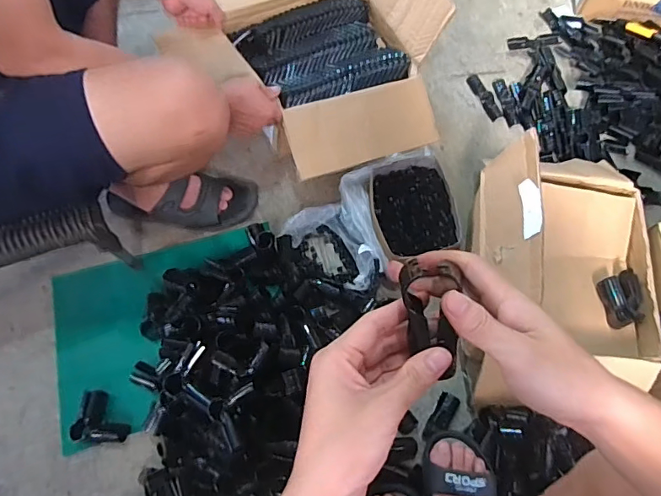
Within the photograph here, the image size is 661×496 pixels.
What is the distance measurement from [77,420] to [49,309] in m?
0.217

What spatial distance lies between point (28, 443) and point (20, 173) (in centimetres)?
45.9

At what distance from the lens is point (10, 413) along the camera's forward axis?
0.824 meters

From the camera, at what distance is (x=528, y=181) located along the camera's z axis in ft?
2.267

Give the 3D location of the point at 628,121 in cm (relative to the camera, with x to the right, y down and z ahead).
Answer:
(62.7, -26.7, 95.6)

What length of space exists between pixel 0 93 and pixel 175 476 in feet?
1.780

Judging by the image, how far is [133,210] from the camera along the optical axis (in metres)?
0.958

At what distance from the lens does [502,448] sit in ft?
2.350

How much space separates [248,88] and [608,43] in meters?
0.833

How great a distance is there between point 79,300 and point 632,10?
1.330 meters

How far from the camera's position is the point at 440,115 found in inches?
41.29

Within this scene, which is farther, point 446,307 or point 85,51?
point 85,51

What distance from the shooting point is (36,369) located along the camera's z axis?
2.792 feet

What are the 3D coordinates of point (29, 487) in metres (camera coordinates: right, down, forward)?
(-0.461, 0.368, 0.778)

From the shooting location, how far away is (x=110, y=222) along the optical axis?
955mm

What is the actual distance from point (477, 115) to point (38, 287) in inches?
36.95

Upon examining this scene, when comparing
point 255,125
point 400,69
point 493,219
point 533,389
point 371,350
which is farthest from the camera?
point 400,69

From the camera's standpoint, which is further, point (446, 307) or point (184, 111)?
point (184, 111)

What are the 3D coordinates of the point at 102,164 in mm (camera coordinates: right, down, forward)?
(-269, -100, 592)

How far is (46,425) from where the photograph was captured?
0.816 metres

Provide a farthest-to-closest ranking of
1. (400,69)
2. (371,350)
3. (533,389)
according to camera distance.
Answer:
(400,69)
(371,350)
(533,389)

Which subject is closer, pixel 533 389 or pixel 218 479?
pixel 533 389

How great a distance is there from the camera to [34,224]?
0.730 meters
